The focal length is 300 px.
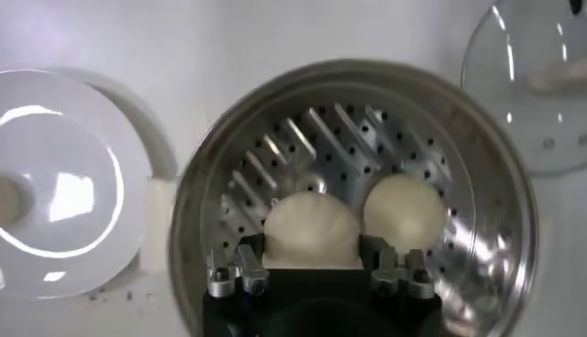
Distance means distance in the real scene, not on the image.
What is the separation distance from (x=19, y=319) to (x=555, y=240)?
83.6cm

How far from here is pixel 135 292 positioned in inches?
17.90

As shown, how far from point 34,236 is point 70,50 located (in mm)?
274

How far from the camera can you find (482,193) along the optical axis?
28.6cm

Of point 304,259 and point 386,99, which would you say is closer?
point 304,259

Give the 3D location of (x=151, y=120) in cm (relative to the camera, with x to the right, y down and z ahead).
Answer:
(-20.8, -7.1, 42.8)

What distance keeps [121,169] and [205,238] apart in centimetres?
22.0

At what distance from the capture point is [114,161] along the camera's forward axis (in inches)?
16.80

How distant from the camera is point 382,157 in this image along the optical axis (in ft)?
1.000

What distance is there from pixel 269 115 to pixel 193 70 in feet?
0.662

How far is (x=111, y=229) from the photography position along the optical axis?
437mm

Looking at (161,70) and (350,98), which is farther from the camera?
(161,70)

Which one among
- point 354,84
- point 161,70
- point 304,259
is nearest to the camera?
point 304,259

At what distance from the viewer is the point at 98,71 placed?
16.47 inches

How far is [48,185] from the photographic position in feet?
1.412

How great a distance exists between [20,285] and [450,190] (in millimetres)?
603

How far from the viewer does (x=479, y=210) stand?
292 millimetres

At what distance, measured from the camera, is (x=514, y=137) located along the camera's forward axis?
1.476ft

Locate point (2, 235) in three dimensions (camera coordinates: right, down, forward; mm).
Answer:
(-430, 96, 436)

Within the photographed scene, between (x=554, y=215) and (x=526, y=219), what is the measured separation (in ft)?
0.985

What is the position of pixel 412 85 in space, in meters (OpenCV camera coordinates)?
(0.097, -0.071, 0.252)

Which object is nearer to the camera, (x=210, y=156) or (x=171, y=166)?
(x=210, y=156)

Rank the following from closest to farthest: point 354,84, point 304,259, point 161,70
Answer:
point 304,259 < point 354,84 < point 161,70
